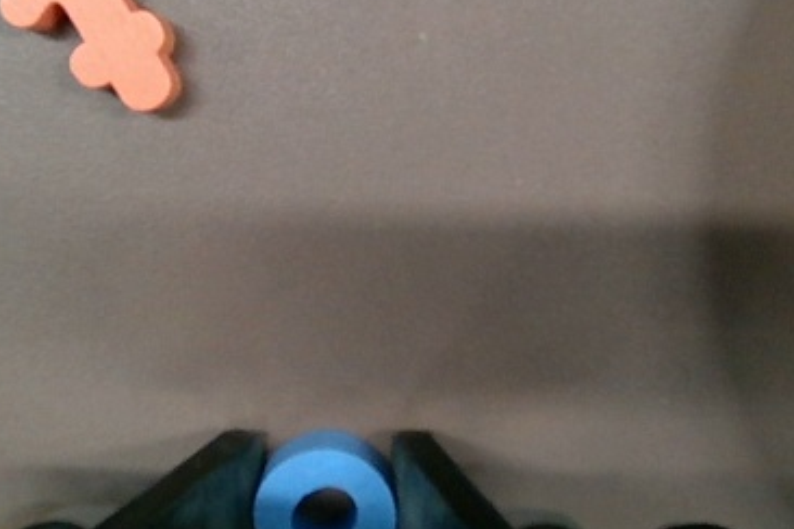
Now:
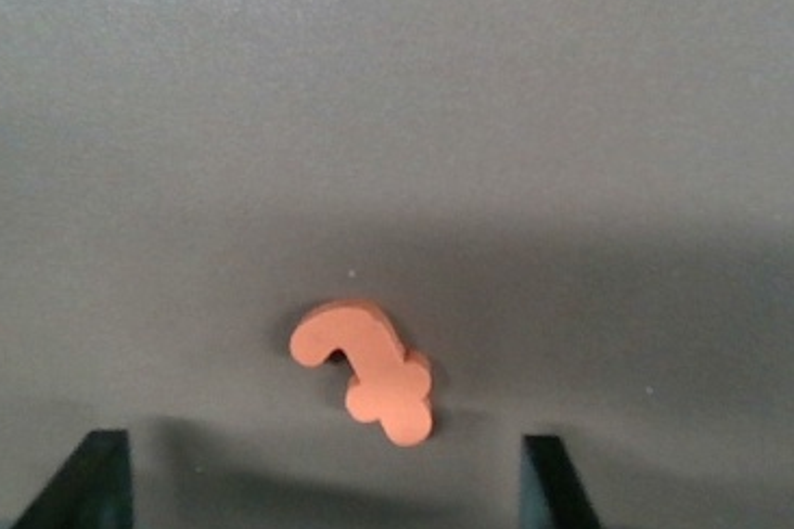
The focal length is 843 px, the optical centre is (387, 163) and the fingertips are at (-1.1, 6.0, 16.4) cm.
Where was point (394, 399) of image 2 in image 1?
[123, 55]
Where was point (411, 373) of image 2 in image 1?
[140, 23]
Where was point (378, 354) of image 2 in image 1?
[100, 4]
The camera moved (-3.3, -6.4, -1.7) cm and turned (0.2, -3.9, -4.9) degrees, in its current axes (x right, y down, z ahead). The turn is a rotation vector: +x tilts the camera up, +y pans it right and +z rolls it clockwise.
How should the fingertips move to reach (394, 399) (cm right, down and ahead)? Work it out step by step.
Same point in image 1: (123, 55)
Lens distortion: small
With the camera's turn undone = (123, 55) rotated by (-0.2, 3.9, 4.9) degrees = (195, 41)
Shift in y = 41 - 399 = -358 px
Pixels from centre = 41 - 163 = -122 px
Depth = (focal length × move down - pixels from centre × move ahead) / shift = (843 × (-6.4) - (-122) × (-1.7)) / (-358) = (-5395.2 - 207.4) / (-358) = -5602.6 / (-358) = 15.6 cm
Right of the camera = (x - centre x) × depth / focal length = (394 - 387) × 15.6 / 843 = 0.1 cm
Down from the camera = (y - centre y) × depth / focal length = (399 - 163) × 15.6 / 843 = 4.4 cm
Offset = (right, down, depth) - fingertips = (0.1, 4.4, 15.6) - (-1.1, 6.0, 16.4) = (1.2, -1.6, -0.8) cm
Is that point where the fingertips would close? maybe
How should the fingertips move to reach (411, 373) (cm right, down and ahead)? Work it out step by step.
Same point in image 1: (140, 23)
Lens distortion: small
With the camera's turn undone = (140, 23) rotated by (-0.2, 3.9, 4.9) degrees = (214, 11)
Shift in y = 11 - 373 = -362 px
Pixels from centre = 11 - 163 = -152 px
Depth = (focal length × move down - pixels from centre × move ahead) / shift = (843 × (-6.4) - (-152) × (-1.7)) / (-362) = (-5395.2 - 258.4) / (-362) = -5653.6 / (-362) = 15.6 cm
Right of the camera = (x - centre x) × depth / focal length = (411 - 387) × 15.6 / 843 = 0.4 cm
Down from the camera = (y - centre y) × depth / focal length = (373 - 163) × 15.6 / 843 = 3.9 cm
Offset = (right, down, depth) - fingertips = (0.4, 3.9, 15.6) - (-1.1, 6.0, 16.4) = (1.5, -2.1, -0.8) cm
Is that point where the fingertips would close? no
